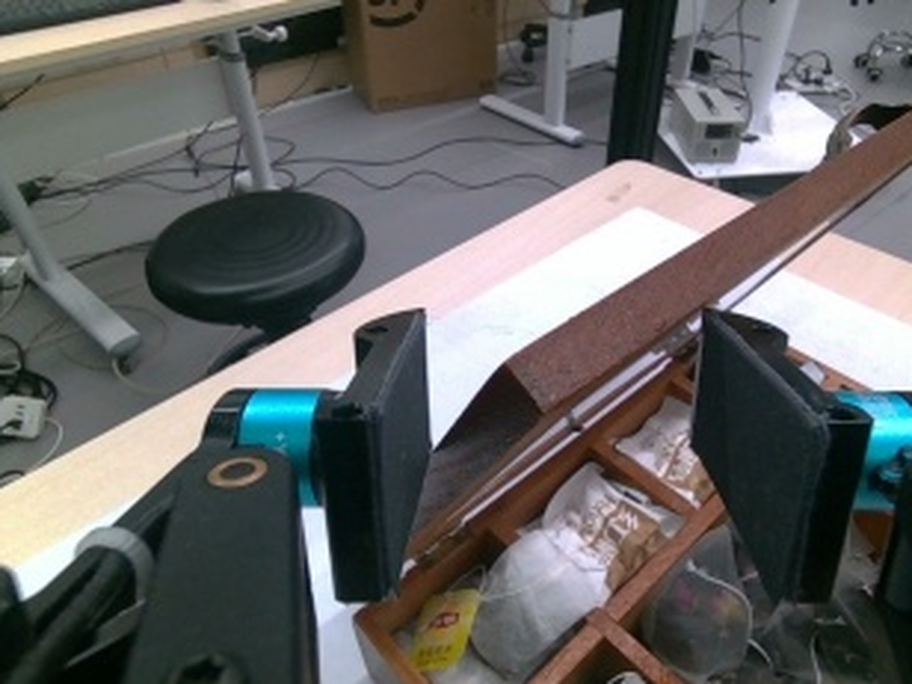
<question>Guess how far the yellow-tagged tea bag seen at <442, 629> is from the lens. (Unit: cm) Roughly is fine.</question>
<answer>Roughly 24 centimeters.</answer>
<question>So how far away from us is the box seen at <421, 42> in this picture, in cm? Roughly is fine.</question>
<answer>I'd estimate 233 centimeters.</answer>
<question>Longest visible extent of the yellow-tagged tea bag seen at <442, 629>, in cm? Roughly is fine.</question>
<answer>Estimated 3 centimeters.</answer>
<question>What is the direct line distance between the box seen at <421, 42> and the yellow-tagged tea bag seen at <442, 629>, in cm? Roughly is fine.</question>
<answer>They're about 245 centimeters apart.</answer>
